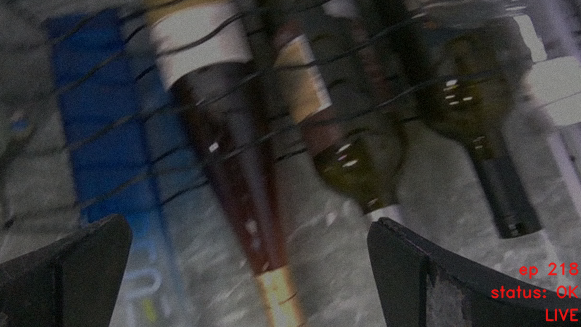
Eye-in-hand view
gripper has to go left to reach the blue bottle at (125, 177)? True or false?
true
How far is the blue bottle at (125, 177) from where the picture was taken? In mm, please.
315 mm
